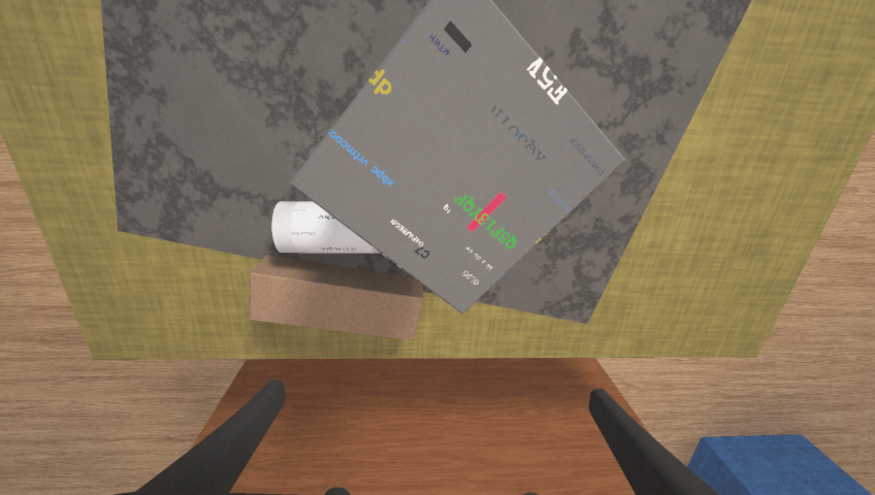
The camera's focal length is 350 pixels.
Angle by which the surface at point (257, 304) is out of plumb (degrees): 90 deg
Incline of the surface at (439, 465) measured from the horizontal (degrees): 90 deg
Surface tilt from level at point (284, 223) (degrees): 28 deg
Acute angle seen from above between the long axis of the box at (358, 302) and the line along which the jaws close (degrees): 11 deg
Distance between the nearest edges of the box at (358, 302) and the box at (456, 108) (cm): 8.9cm
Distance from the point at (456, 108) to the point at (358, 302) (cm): 23.9cm
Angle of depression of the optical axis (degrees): 67 deg
